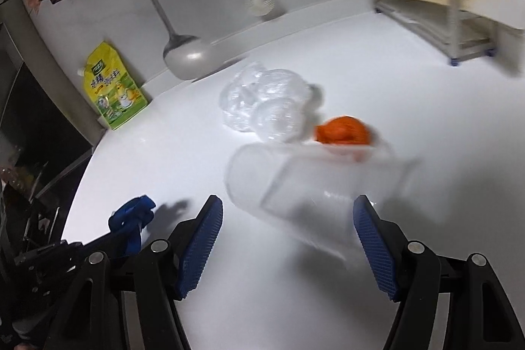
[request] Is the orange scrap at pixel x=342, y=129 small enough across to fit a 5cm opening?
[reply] Yes
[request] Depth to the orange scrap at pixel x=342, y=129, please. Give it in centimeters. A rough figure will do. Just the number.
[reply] 16
